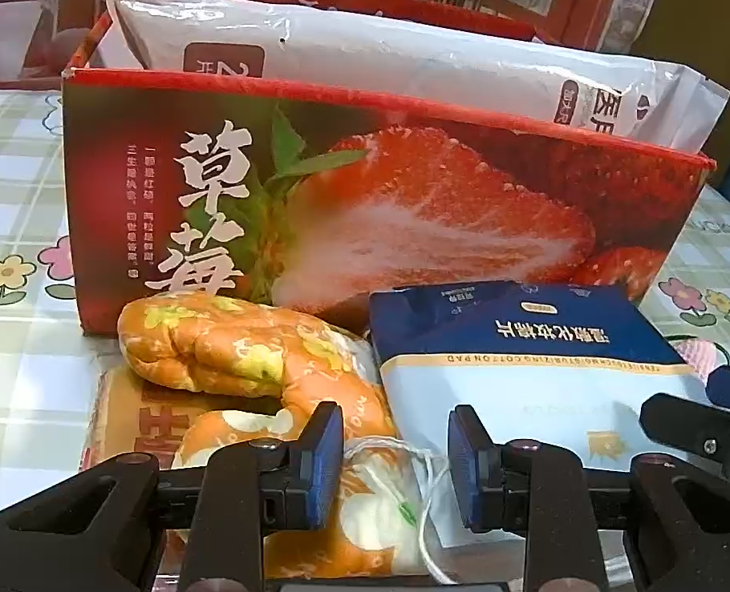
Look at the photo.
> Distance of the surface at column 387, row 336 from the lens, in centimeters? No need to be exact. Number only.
23
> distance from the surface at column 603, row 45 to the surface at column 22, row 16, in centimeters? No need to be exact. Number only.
61
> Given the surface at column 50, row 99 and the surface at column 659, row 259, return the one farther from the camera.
surface at column 50, row 99
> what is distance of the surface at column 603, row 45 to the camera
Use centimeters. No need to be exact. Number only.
58
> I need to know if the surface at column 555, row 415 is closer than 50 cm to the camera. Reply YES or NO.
YES
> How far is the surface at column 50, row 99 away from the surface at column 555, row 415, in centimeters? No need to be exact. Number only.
45
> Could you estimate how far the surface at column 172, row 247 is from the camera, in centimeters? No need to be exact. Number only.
23
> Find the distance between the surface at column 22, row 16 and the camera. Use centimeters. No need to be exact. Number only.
46
